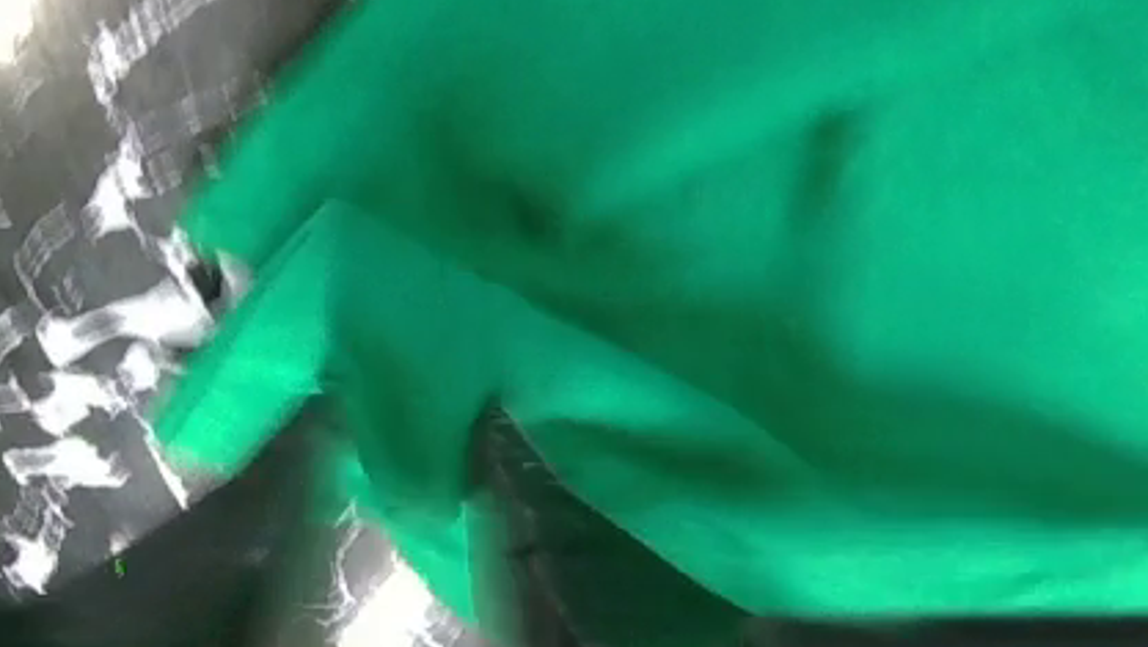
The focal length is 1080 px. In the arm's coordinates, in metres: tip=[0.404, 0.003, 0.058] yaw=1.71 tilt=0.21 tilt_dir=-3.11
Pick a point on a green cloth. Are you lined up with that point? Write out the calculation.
Green cloth: pixel (802, 152)
Going straight down, the gripper lands at: (402, 343)
Gap right in the image ≈ 0.061 m
Gap up in the image ≈ 0.023 m
Image right, in the arm's axes = (cos(yaw), sin(yaw)) = (cos(1.71), sin(1.71)) = (-0.139, 0.990)
Image up, in the arm's axes = (-sin(yaw), cos(yaw)) = (-0.990, -0.139)
Move = gap right × image right + gap up × image up = 0.061 × (-0.139, 0.990) + 0.023 × (-0.990, -0.139) = (-0.031, 0.057) m
Target = tip + move = (0.404, 0.003) + (-0.031, 0.057) = (0.373, 0.060) m
Distance to move = √((-0.031)² + 0.057²) = 0.065 m
Lined up (within 0.02 m)? 0.065 ≥ 0.02, so no
